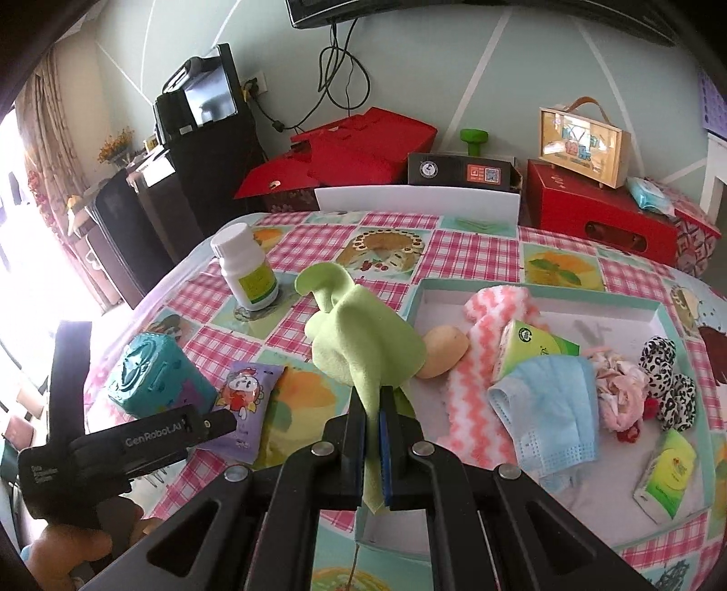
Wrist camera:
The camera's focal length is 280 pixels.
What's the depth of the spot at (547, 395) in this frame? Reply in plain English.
The spot at (547, 395) lies at roughly 13.9 centimetres from the camera.
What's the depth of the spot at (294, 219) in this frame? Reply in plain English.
The spot at (294, 219) lies at roughly 50.2 centimetres from the camera.
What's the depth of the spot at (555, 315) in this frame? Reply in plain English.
The spot at (555, 315) lies at roughly 23.7 centimetres from the camera.
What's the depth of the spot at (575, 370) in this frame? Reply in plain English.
The spot at (575, 370) lies at roughly 14.2 centimetres from the camera.
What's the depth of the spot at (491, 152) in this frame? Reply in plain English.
The spot at (491, 152) lies at roughly 57.7 centimetres from the camera.
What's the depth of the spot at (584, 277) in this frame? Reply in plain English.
The spot at (584, 277) lies at roughly 26.7 centimetres from the camera.
